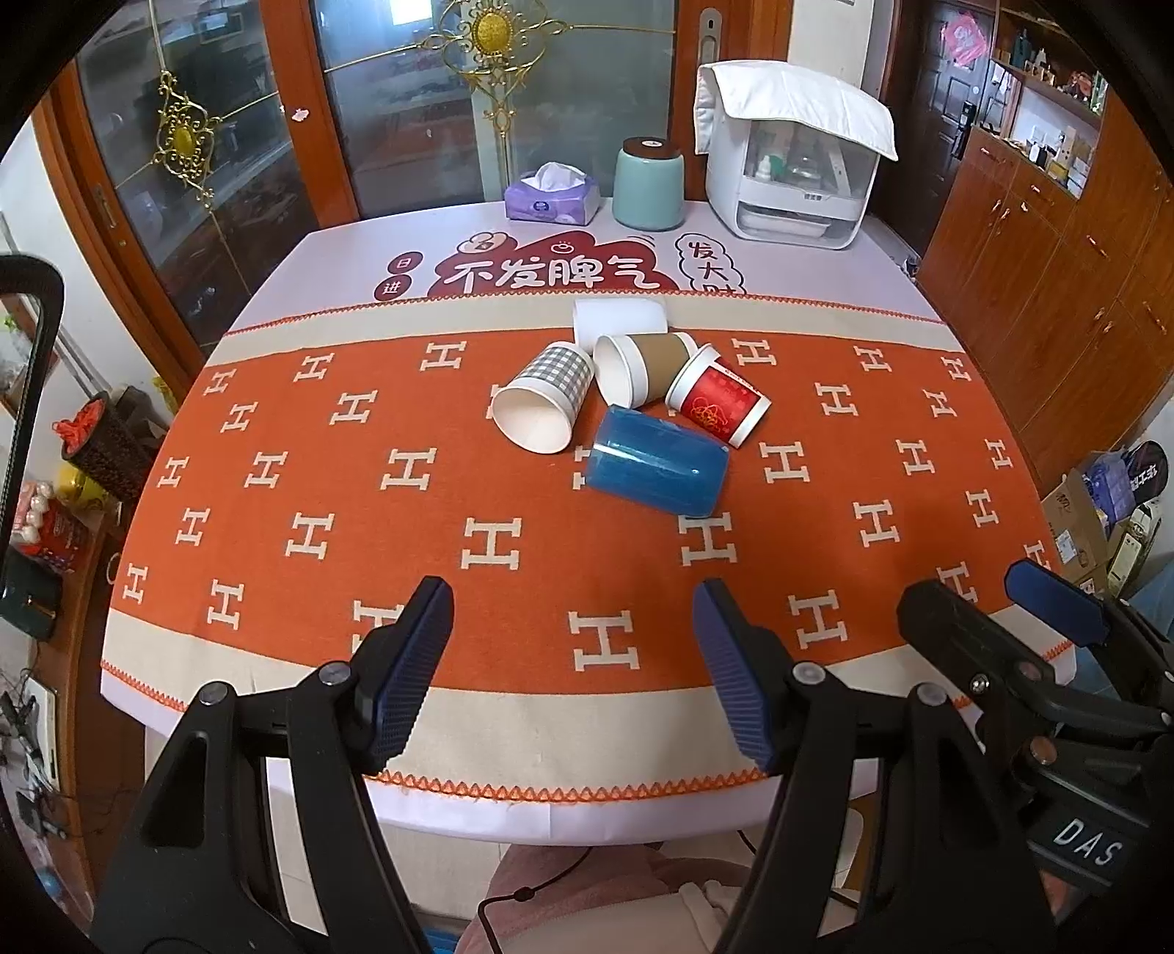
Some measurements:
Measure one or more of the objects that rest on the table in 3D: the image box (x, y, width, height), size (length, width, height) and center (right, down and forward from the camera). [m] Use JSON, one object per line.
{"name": "blue plastic cup", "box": [585, 406, 144, 111], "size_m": [0.105, 0.056, 0.067], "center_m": [0.057, -0.003, 0.361]}
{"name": "checkered paper cup", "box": [491, 341, 103, 113], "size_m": [0.093, 0.069, 0.071], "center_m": [-0.029, -0.067, 0.398]}

